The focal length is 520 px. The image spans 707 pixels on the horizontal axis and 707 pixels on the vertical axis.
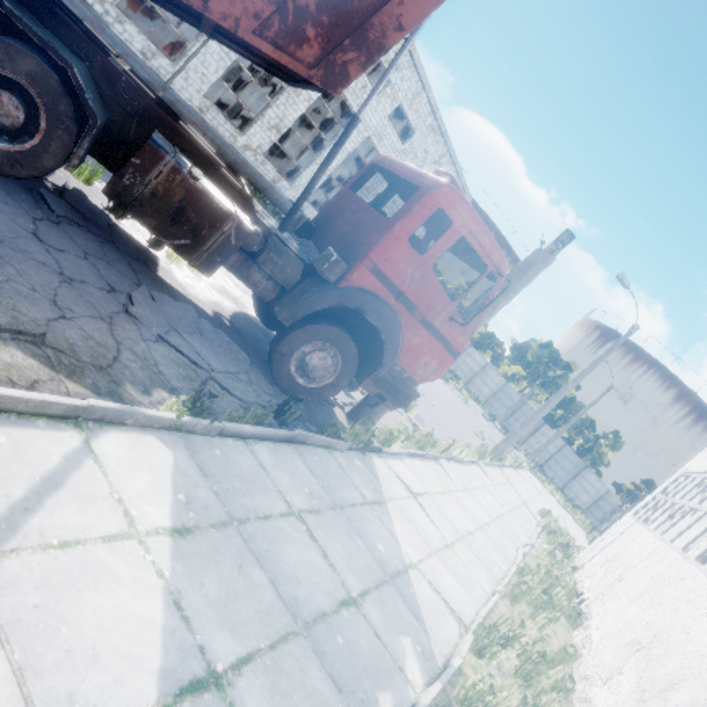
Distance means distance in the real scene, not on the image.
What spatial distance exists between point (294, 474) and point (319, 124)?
35211mm

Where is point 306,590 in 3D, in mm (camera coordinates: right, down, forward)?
(-382, 2002, 4364)

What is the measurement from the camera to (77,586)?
112 inches

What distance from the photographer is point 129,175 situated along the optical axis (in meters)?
5.78

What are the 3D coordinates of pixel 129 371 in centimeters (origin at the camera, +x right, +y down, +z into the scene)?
(-201, 18, 497)

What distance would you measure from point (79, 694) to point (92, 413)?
201 centimetres

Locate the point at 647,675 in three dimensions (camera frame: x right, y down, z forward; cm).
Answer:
(371, 406, 610)

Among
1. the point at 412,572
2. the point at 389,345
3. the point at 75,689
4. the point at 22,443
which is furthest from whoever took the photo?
the point at 389,345

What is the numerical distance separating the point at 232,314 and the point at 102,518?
19.0ft

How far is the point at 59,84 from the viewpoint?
5.51m

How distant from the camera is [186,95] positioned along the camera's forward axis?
22880mm

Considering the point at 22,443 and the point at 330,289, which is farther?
the point at 330,289

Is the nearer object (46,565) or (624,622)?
(46,565)

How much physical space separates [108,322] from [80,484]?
7.69 feet

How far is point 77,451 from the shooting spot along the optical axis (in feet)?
12.0

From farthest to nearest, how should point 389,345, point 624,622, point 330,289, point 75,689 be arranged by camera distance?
point 624,622 → point 389,345 → point 330,289 → point 75,689

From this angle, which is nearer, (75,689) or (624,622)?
(75,689)

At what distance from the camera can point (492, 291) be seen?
7.68 meters

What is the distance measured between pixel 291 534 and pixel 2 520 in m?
2.53

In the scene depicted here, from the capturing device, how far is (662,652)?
20.8 feet

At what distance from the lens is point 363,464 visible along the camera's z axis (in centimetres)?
814

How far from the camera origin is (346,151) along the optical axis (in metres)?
30.4

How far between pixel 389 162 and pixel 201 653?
749 centimetres
